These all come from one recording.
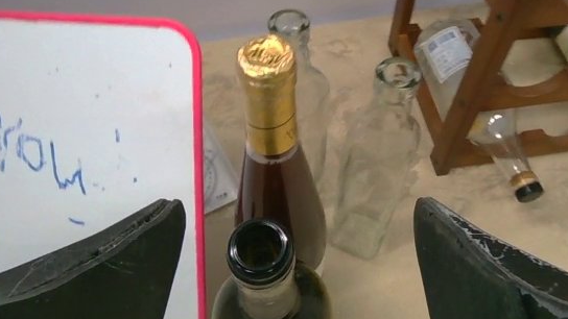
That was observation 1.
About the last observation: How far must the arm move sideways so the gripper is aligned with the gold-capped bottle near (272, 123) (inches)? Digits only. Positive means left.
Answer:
+0.7
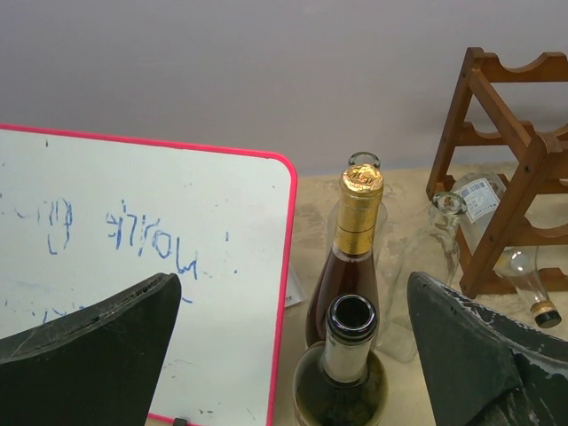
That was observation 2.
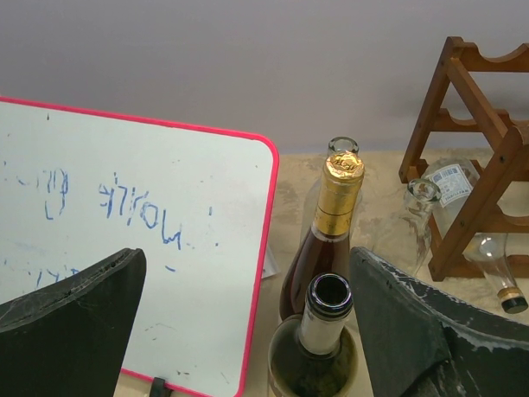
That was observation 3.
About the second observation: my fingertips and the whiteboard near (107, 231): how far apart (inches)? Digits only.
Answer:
12.9
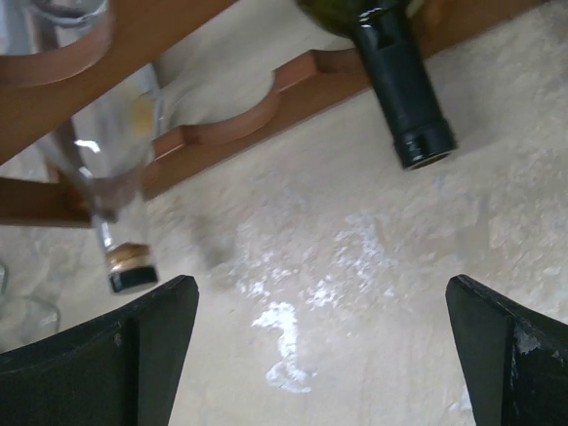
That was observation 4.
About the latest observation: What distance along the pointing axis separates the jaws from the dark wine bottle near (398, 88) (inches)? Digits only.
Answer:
4.0
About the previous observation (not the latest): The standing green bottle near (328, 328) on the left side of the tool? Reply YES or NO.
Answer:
NO
